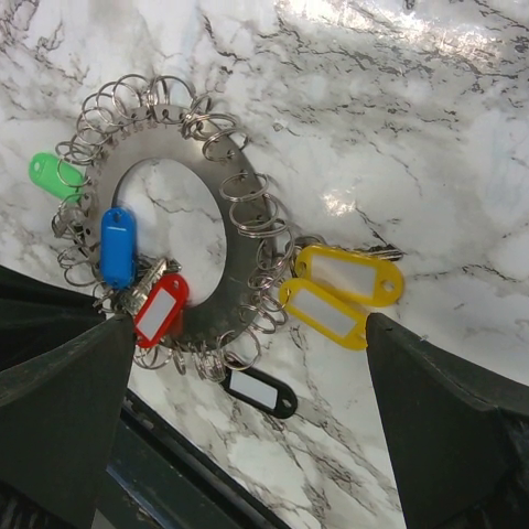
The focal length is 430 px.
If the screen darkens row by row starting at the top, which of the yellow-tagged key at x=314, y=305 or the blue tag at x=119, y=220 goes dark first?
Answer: the blue tag
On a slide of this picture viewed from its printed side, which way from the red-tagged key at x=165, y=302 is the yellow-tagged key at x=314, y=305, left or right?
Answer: right
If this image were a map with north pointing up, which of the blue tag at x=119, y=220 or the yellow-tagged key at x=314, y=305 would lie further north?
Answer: the blue tag
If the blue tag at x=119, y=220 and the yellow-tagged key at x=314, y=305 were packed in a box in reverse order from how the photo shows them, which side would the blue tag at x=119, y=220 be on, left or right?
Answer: right
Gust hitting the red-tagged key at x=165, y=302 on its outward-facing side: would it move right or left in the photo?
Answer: right
